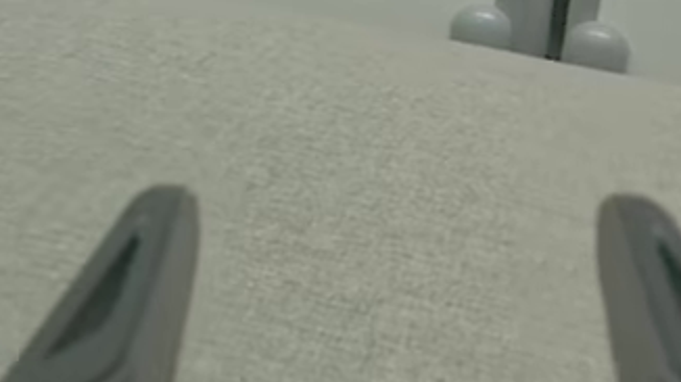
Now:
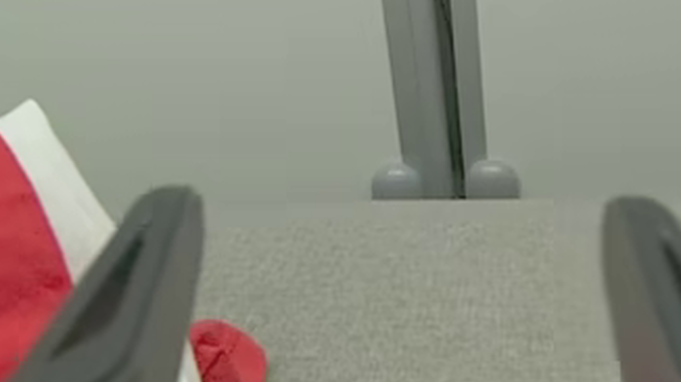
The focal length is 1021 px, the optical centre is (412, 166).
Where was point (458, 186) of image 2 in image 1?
[555, 46]
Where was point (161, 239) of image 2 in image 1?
on the gripper
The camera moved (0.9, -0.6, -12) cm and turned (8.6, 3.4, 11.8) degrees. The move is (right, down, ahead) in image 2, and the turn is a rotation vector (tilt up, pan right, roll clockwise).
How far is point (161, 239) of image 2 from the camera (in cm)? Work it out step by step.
In image 1: it moves with the camera, so can't triangulate
Depth ≈ 9.5 cm
